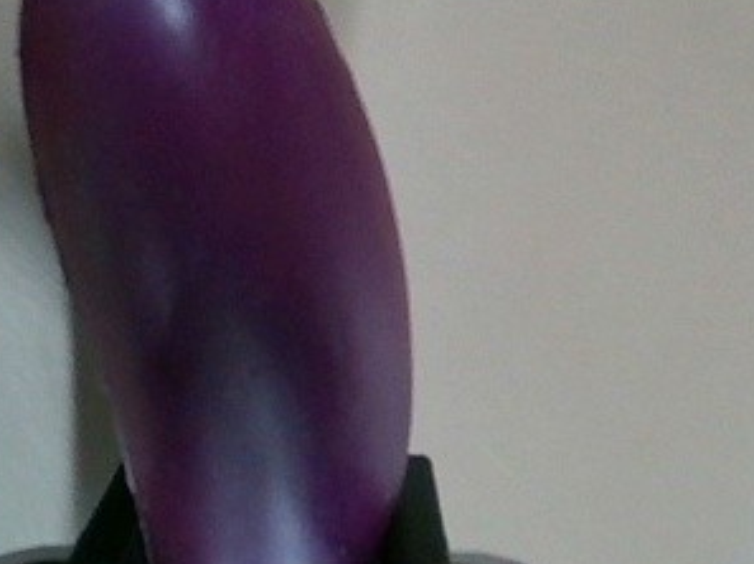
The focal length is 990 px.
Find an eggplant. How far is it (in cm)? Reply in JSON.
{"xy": [201, 133], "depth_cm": 10.2}
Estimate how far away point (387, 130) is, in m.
0.18
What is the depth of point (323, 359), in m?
0.12
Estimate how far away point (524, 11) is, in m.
0.17
